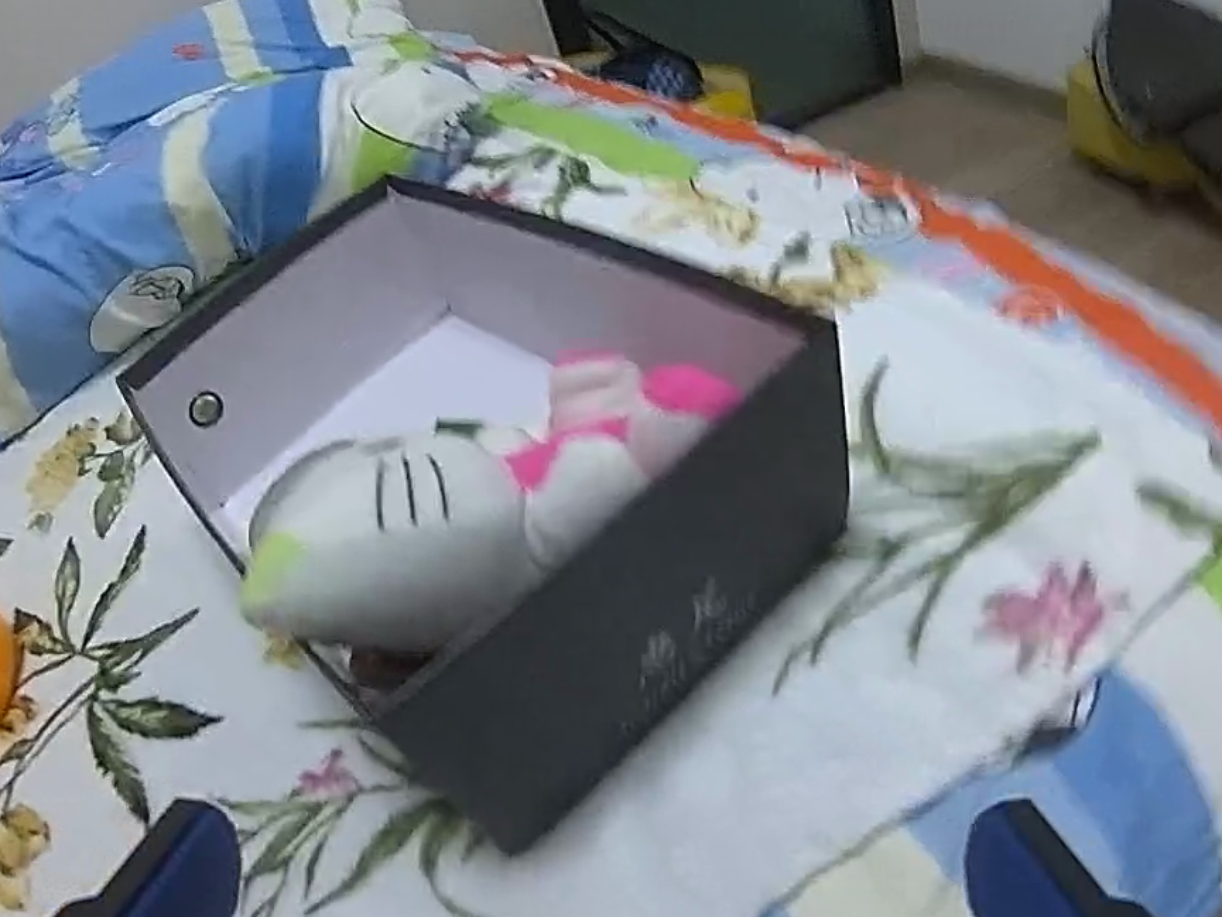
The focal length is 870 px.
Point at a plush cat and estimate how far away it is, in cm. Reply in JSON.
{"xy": [377, 546], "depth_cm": 24.5}
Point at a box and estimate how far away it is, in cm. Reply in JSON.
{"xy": [417, 310], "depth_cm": 53.7}
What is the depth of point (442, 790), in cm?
26.4
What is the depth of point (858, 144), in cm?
163.5
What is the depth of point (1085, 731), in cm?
27.4
